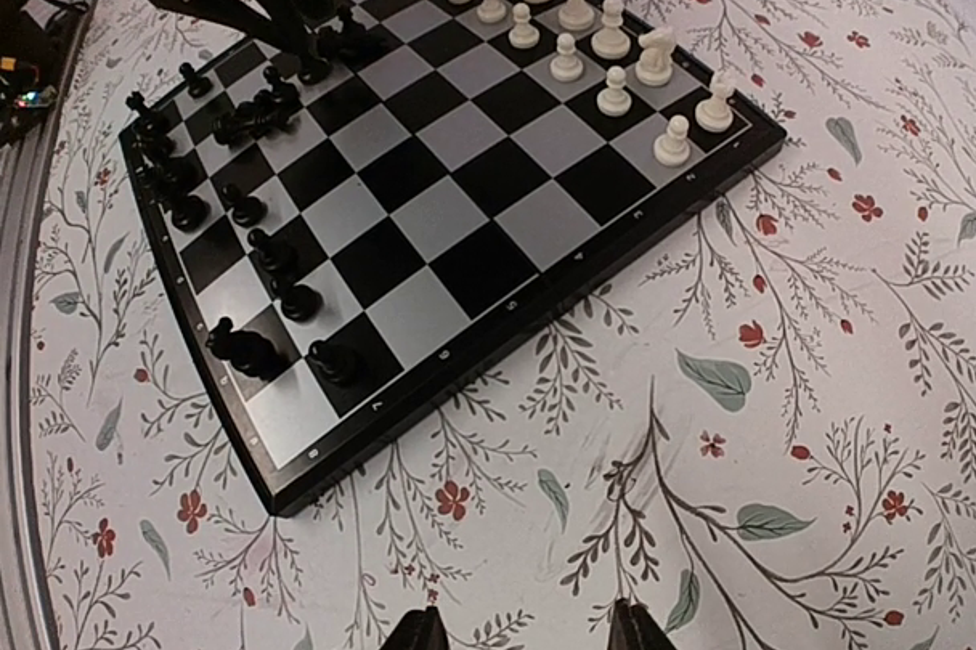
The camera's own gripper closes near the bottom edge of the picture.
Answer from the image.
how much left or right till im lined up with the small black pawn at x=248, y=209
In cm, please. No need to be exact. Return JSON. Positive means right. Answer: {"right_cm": -13}
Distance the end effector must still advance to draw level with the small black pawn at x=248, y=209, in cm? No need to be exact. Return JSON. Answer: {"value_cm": 17}
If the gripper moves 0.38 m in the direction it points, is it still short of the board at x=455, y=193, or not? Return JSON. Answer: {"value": false}
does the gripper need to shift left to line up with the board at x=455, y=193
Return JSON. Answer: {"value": true}
